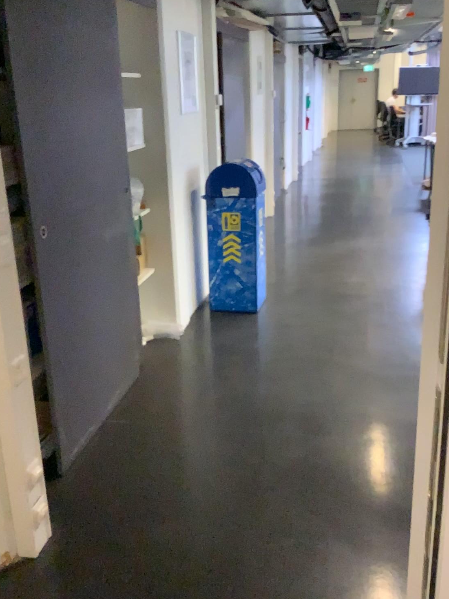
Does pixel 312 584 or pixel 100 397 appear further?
pixel 100 397

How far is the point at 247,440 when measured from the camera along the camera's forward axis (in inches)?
120

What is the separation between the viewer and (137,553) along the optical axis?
7.61ft

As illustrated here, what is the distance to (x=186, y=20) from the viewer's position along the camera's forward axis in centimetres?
440

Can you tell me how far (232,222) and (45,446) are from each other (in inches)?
91.7

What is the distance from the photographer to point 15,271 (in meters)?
2.16

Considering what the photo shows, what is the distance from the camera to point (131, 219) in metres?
3.78

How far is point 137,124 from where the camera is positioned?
12.9 feet

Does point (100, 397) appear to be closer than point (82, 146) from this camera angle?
No

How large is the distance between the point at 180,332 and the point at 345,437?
171 cm

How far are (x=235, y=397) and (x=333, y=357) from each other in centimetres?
77

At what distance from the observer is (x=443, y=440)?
0.80 m

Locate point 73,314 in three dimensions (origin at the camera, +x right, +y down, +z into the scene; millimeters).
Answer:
(-661, 66, 2863)

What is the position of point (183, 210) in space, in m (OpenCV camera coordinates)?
(-0.29, -0.62, 4.58)

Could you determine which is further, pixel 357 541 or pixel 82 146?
pixel 82 146

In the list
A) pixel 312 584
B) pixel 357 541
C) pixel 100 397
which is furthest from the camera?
pixel 100 397

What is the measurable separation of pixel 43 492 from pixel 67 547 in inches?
8.5

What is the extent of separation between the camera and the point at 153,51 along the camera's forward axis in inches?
154

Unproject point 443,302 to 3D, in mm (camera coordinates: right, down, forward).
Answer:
(253, 3, 758)

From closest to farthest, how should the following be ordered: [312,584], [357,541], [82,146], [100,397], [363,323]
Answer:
[312,584], [357,541], [82,146], [100,397], [363,323]

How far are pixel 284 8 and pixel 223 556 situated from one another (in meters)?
3.97

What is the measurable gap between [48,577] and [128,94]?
8.73ft

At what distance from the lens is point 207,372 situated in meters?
3.80
